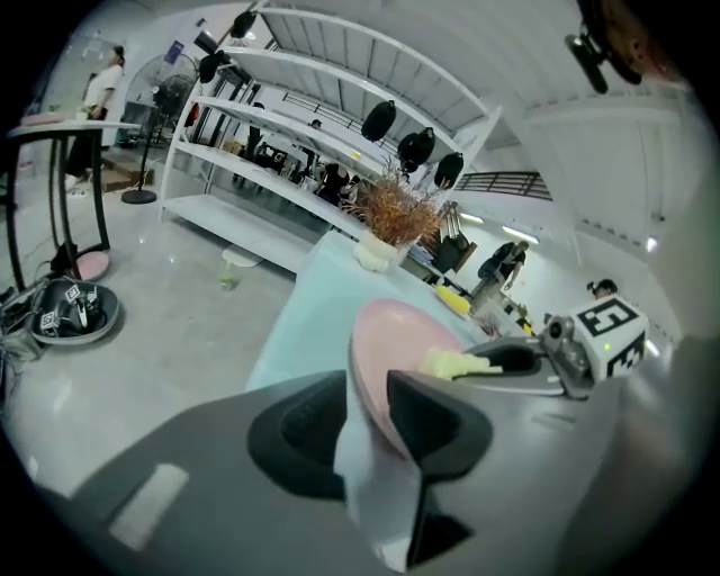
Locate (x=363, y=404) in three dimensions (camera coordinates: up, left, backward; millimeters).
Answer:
(-101, 0, -127)

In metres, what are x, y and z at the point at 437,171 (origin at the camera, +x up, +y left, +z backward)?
(0.709, -0.453, -0.886)

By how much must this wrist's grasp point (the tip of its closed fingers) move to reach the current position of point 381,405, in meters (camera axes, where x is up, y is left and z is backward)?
(-0.042, -0.006, -0.008)

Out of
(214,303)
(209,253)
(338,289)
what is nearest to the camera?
(338,289)

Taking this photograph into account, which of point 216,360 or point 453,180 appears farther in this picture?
point 453,180

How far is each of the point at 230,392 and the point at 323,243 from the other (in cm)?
70.5

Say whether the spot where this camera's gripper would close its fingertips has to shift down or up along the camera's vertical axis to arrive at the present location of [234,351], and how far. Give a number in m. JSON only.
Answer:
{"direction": "down", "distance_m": 0.256}

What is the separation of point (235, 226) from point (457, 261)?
2171 millimetres

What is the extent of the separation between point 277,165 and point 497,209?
5.37 meters

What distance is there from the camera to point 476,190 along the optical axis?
413.2 centimetres

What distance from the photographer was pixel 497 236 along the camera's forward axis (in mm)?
4040

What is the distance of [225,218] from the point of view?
1104 millimetres

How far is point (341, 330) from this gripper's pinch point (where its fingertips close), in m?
0.10

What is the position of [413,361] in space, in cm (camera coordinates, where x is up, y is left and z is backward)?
(-10.3, -6.8, -21.5)

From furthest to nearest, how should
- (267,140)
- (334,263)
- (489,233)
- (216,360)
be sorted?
(489,233) → (267,140) → (216,360) → (334,263)

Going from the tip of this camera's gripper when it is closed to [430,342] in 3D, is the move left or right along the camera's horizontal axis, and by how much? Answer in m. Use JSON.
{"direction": "right", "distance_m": 0.105}

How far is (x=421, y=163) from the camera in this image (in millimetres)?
842

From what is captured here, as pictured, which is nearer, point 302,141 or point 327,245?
point 327,245

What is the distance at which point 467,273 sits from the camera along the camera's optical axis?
4580mm

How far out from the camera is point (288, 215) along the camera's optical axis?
1.61m

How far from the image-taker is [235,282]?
0.95 meters

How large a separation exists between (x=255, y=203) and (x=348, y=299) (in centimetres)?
178.8

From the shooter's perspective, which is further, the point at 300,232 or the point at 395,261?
the point at 300,232

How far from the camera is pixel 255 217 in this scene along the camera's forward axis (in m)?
1.40

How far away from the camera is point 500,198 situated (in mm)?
3347

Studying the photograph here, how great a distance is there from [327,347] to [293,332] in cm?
3.8

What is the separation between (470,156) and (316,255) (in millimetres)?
1229
